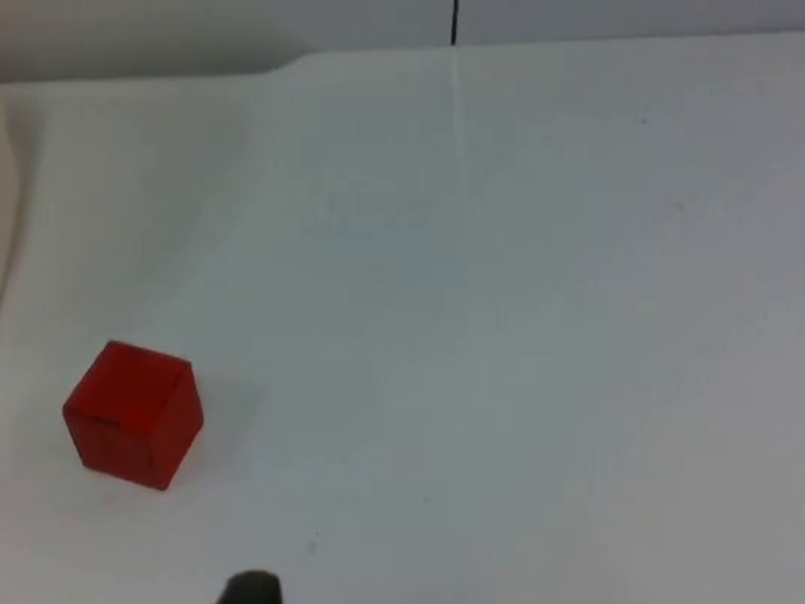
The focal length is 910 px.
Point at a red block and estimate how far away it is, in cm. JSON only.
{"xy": [134, 413], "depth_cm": 42.8}
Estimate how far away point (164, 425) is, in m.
0.43
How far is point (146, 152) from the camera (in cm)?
64.0
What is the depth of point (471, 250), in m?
0.56
